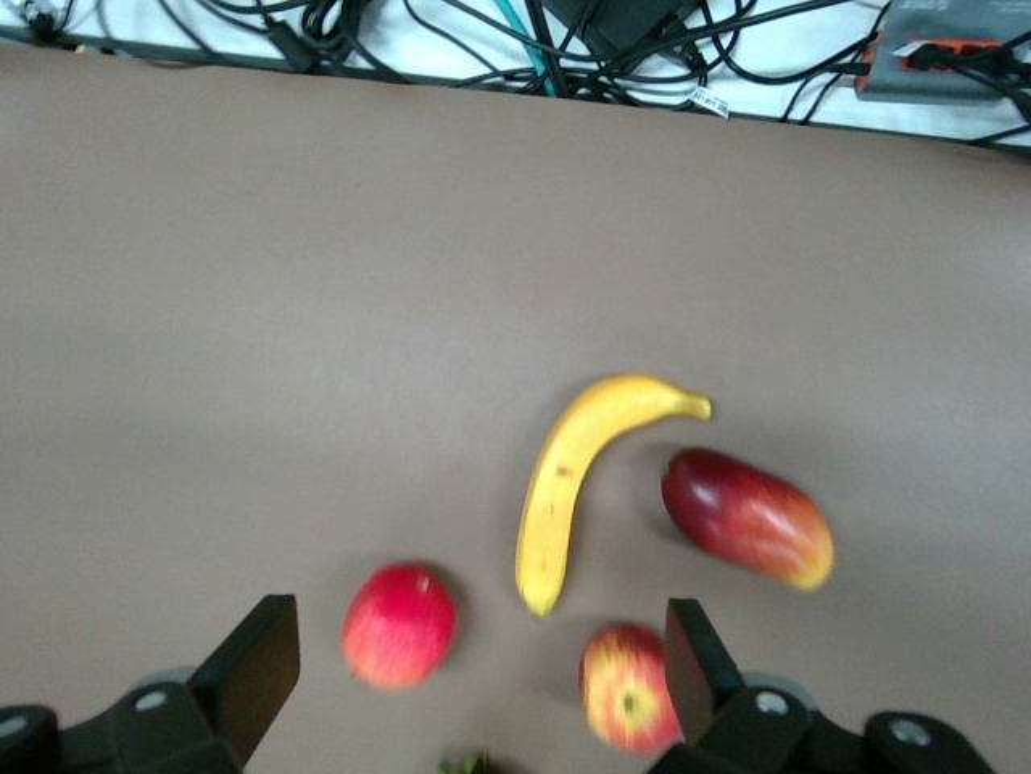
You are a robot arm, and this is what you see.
Operator: To centre the plain red fruit at pixel (746, 516), which direction would be counterproductive to pan, left or right?
Robot: left
Operator: If the apple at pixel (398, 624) were pushed straight toward the banana, which way would it move from the camera's view, right or left?
Robot: right
Operator: If y increases upward from the bottom of the image, is the y of the apple minus the y of the banana positive or negative?
Robot: negative
Operator: With pixel x growing to the right, is the x of the banana minus the x of the apple negative or positive?
Robot: positive
